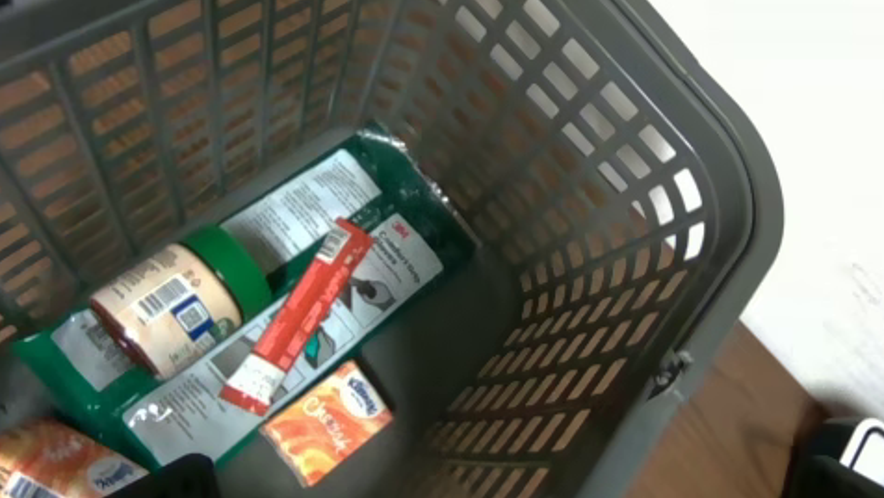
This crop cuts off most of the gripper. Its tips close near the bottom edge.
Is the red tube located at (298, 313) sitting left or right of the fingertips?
Left

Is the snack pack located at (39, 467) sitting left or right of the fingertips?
Left

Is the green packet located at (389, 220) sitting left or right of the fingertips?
Left

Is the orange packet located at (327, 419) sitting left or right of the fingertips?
Left

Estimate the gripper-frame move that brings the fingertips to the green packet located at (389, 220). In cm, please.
9.1 cm to the left / 10.4 cm down / 39.1 cm forward

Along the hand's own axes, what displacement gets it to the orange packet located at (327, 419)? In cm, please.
11.7 cm to the left / 19.6 cm down / 25.5 cm forward

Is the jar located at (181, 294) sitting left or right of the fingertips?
Left

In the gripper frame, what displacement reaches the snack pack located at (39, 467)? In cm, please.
24.7 cm to the left / 16.1 cm down / 17.1 cm forward

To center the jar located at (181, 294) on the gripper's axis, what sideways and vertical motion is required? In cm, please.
18.8 cm to the left / 9.3 cm down

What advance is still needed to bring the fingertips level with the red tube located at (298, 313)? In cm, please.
Approx. 30.7 cm

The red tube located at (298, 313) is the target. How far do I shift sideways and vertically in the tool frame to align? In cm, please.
14.5 cm to the left / 14.3 cm down

